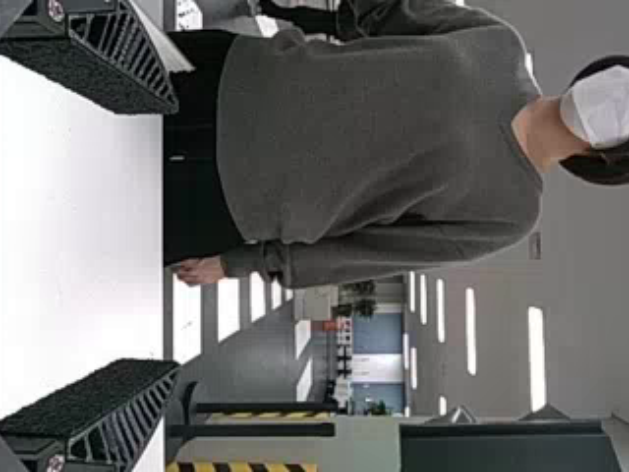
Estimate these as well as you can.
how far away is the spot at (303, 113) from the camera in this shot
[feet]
2.2
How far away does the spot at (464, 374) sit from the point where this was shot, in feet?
21.3
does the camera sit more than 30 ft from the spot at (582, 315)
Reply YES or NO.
NO.
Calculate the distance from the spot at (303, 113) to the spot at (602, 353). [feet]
10.1
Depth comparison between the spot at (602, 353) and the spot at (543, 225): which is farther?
spot at (543, 225)
